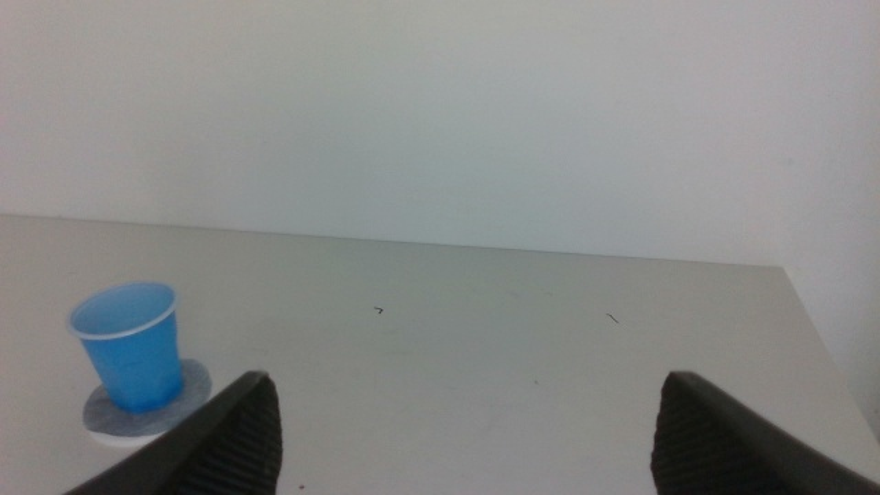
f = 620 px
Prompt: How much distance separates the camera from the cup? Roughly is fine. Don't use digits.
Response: forty-two centimetres

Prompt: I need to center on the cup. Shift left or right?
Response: left

